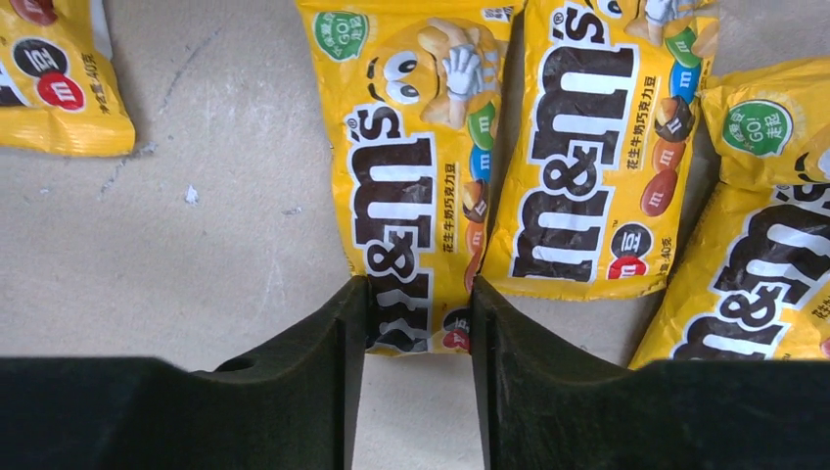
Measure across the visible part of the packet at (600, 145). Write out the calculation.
Physical span ~ 5.4 cm
Endpoints: (520, 132), (690, 161)
Apparent span = sqrt((690 - 520)**2 + (161 - 132)**2) = 172 px
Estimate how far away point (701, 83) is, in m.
0.122
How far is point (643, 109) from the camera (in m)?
0.120
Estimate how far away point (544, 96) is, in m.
0.119
